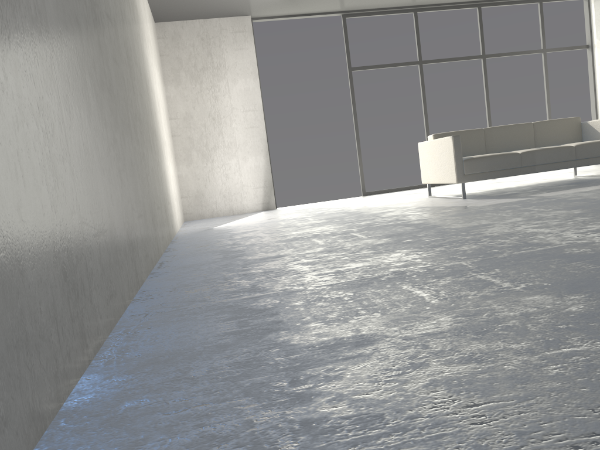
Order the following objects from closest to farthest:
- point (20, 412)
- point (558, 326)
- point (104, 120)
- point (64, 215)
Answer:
point (20, 412), point (558, 326), point (64, 215), point (104, 120)

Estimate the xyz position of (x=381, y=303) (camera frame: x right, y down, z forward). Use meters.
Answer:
(0.25, 0.24, 1.58)

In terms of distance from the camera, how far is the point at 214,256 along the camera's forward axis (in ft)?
10.1

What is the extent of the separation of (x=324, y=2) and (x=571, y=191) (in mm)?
3853

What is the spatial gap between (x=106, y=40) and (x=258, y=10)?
4476mm

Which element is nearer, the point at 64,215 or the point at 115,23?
the point at 64,215

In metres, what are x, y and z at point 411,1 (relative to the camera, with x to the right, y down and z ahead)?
(1.48, -2.97, 6.90)

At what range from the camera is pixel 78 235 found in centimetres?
143

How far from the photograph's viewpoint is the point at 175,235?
487cm

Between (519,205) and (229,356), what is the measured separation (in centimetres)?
306

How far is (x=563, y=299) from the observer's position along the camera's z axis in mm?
1398

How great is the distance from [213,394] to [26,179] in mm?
591

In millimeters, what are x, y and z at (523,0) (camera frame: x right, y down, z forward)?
(3199, -3216, 7437)

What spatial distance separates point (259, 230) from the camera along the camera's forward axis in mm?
4311

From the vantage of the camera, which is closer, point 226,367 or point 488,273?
point 226,367

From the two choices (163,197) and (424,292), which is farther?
(163,197)

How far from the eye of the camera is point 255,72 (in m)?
6.71

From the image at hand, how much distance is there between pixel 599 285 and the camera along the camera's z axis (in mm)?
1483

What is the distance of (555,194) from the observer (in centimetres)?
420

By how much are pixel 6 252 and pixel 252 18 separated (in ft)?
21.1

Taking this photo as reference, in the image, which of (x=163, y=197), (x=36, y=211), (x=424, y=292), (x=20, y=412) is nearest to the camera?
(x=20, y=412)

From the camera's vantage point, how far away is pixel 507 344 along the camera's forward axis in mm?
1125

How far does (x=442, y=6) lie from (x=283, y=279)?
6364mm
